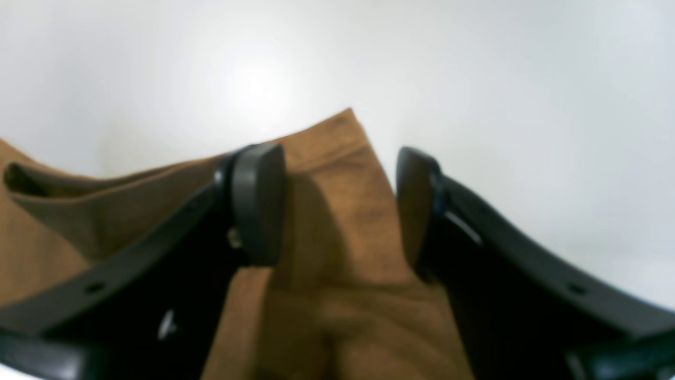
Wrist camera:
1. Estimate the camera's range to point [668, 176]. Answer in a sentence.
The depth is 0.116 meters.
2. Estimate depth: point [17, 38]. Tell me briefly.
0.154 meters from the camera.
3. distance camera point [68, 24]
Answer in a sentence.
It's roughly 0.153 meters from the lens.
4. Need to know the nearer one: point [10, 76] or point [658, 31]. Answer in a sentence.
The closer one is point [658, 31].
